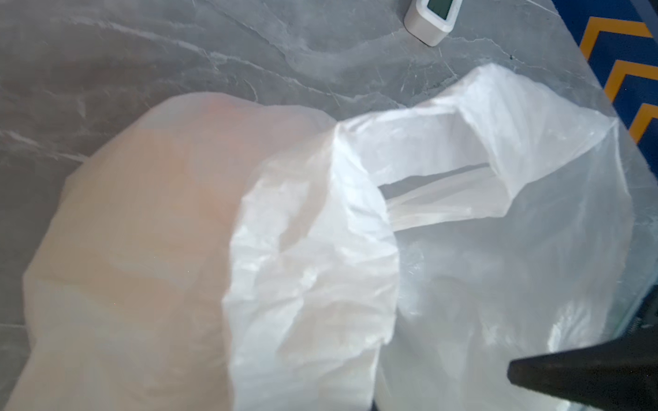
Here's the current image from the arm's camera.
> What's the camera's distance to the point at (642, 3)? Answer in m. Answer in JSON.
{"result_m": 0.51}
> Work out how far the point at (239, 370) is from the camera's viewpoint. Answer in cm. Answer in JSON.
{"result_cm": 8}
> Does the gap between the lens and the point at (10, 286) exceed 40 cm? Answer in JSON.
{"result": false}
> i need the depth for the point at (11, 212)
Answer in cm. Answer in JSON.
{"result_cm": 22}
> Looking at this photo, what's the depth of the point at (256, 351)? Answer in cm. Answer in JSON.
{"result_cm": 8}
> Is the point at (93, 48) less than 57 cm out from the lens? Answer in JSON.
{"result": true}
